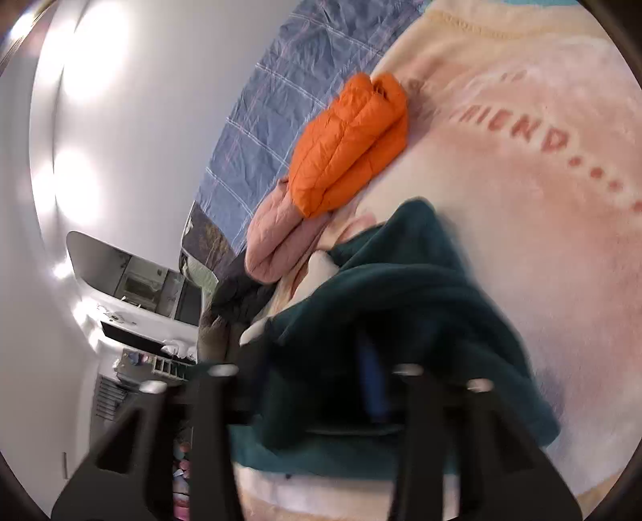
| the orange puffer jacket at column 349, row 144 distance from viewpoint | 13 inches |
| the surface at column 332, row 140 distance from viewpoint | 13 inches |
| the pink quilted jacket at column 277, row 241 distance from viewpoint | 19 inches |
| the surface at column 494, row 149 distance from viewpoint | 7 inches |
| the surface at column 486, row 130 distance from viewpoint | 8 inches |
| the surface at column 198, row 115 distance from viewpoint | 41 inches |
